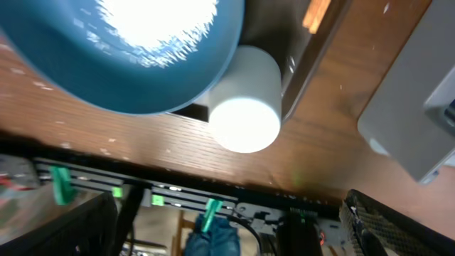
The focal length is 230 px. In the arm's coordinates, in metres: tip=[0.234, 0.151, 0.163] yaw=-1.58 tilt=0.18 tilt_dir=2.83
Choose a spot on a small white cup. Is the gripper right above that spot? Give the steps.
Small white cup: at (245, 95)
Spot straight below the gripper: (233, 104)
Gap right in the image ≈ 0.009 m
Gap up in the image ≈ 0.006 m
Image right, in the arm's axes = (cos(yaw), sin(yaw)) = (cos(-1.58), sin(-1.58)) = (-0.009, -1.000)
Image up, in the arm's axes = (-sin(yaw), cos(yaw)) = (1.000, -0.009)
Move = gap right × image right + gap up × image up = 0.009 × (-0.009, -1.000) + 0.006 × (1.000, -0.009) = (0.006, -0.009) m
Goal = tip + move = (0.234, 0.151) + (0.006, -0.009) = (0.240, 0.142) m
Length of the move = √(0.006² + (-0.009)²) = 0.011 m
Lined up (within 0.02 m)? 0.011 < 0.02, so yes
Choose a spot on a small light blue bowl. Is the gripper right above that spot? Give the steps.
Small light blue bowl: at (131, 89)
Spot straight below the gripper: (233, 104)
Gap right in the image ≈ -0.105 m
Gap up in the image ≈ -0.019 m (measured in the arm's xy plane; from this camera angle, the point appears above the landing spot)
Image right, in the arm's axes = (cos(yaw), sin(yaw)) = (cos(-1.58), sin(-1.58)) = (-0.009, -1.000)
Image up, in the arm's axes = (-sin(yaw), cos(yaw)) = (1.000, -0.009)
Move = gap right × image right + gap up × image up = -0.105 × (-0.009, -1.000) + (-0.019) × (1.000, -0.009) = (-0.018, 0.105) m
Goal = tip + move = (0.234, 0.151) + (-0.018, 0.105) = (0.216, 0.256) m
Length of the move = √((-0.018)² + 0.105²) = 0.107 m
Lined up (within 0.02 m)? 0.107 ≥ 0.02, so no
